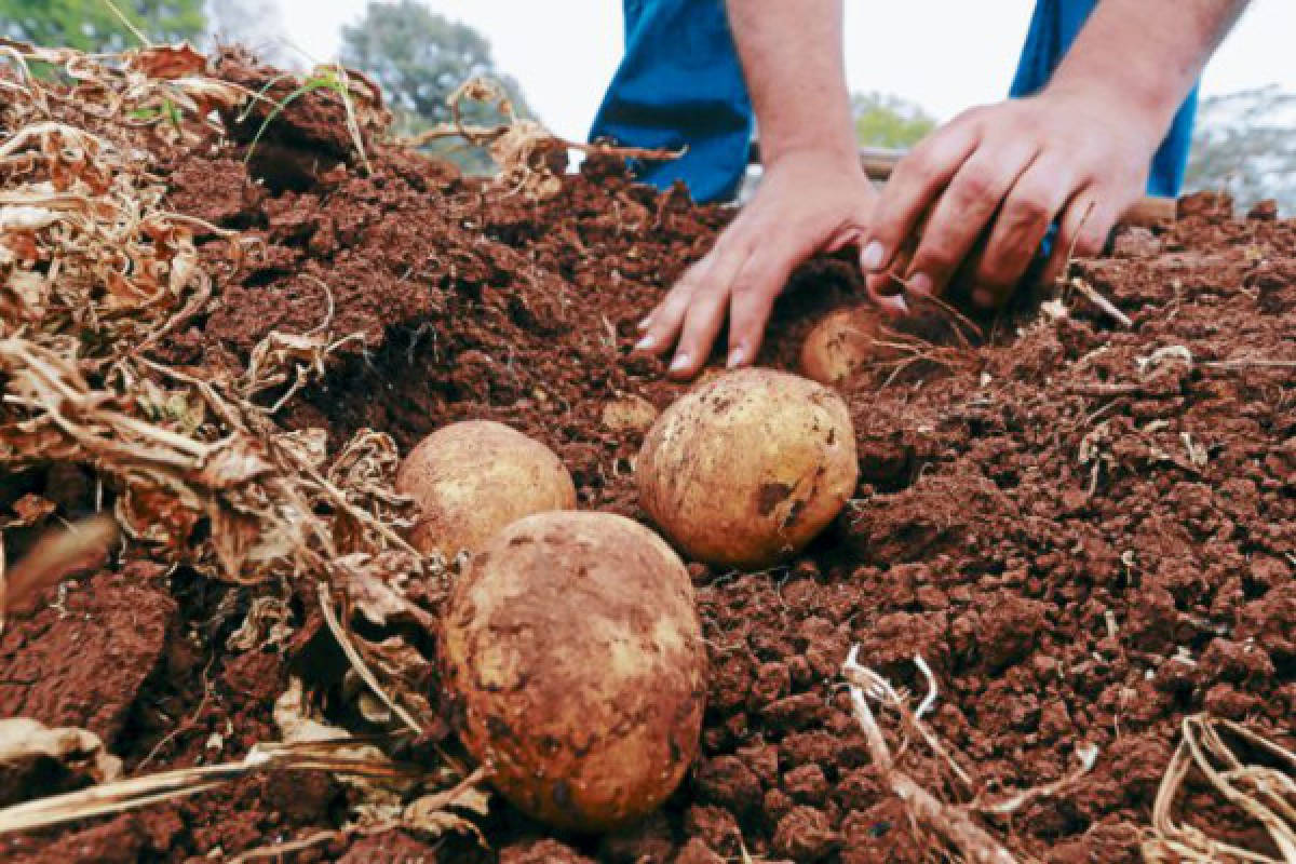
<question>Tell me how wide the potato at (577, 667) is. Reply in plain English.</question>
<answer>It's about 0.080 m across.</answer>
